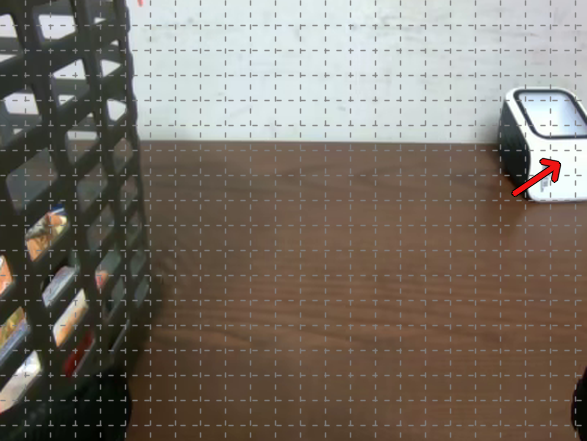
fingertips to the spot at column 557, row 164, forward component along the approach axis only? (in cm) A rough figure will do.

Close to 37 cm.

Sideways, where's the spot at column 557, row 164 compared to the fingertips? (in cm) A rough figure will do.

21 cm to the right, roughly.

